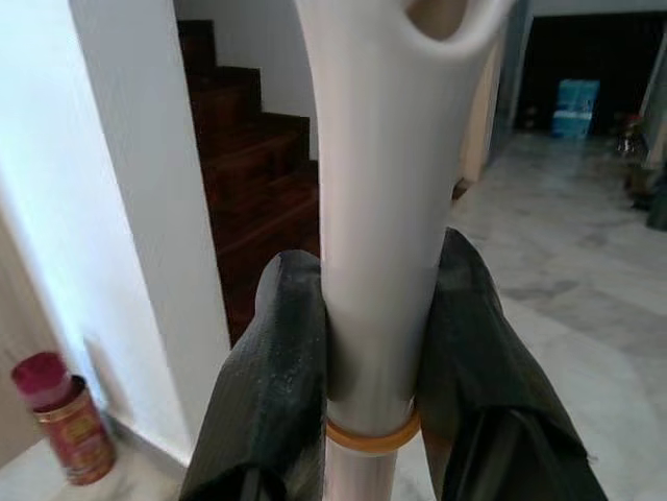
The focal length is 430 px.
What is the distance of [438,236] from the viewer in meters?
0.067

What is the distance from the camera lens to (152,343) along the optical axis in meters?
0.715

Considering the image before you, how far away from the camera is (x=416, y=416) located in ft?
0.295

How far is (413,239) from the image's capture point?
0.063 m

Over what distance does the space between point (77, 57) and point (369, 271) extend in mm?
575

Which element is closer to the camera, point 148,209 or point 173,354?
point 148,209

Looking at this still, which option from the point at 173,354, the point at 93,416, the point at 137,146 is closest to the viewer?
the point at 137,146

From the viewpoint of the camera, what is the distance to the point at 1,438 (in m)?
0.912

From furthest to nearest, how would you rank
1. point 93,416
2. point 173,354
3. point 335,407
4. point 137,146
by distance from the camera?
1. point 93,416
2. point 173,354
3. point 137,146
4. point 335,407

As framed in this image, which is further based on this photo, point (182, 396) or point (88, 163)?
point (182, 396)

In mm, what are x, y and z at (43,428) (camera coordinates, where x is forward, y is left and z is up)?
(815, 571, -347)

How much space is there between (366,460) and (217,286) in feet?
2.206

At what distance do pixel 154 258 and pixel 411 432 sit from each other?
59.2 cm

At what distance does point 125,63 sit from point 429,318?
55.1 cm

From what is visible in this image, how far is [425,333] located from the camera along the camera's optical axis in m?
0.078

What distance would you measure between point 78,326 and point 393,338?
3.162 ft

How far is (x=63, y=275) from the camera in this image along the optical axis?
802 millimetres

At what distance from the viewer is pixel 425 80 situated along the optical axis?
64 millimetres

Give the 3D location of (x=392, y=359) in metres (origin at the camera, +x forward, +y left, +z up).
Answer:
(0.076, -0.010, -0.020)

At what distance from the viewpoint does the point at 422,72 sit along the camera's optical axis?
0.064 metres

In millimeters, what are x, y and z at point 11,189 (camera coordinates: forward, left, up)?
(775, 601, 110)
